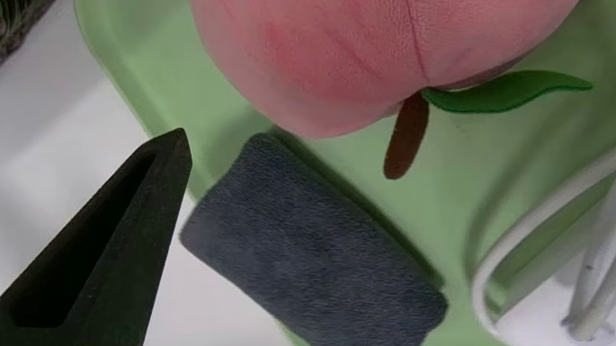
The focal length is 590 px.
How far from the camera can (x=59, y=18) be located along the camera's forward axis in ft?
1.105

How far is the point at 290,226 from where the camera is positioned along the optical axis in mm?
254

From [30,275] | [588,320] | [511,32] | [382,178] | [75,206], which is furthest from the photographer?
[75,206]

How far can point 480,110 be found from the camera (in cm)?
16.4

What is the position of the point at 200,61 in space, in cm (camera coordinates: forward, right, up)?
(29.0, -5.1, 5.4)

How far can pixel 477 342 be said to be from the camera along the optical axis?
282mm

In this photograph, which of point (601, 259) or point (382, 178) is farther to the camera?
point (382, 178)

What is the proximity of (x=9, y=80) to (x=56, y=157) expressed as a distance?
2.26 inches

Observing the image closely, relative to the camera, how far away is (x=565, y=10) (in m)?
0.145

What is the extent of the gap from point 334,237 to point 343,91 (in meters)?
0.108

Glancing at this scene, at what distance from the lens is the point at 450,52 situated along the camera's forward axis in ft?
0.470

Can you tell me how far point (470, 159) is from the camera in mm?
234

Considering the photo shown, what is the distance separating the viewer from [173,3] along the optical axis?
0.280 metres

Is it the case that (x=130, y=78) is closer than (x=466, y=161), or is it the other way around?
(x=466, y=161)

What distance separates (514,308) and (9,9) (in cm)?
21.5

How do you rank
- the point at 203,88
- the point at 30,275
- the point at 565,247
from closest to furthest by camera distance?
1. the point at 30,275
2. the point at 565,247
3. the point at 203,88

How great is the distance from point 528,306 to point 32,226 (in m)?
0.407

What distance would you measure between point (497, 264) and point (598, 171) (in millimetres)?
66

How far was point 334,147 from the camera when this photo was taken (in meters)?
0.271

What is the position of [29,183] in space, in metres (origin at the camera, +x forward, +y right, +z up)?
(0.455, -0.207, -0.008)

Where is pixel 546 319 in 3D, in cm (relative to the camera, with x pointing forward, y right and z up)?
(21.4, 9.1, -5.6)

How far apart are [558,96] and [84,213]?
16.8 centimetres
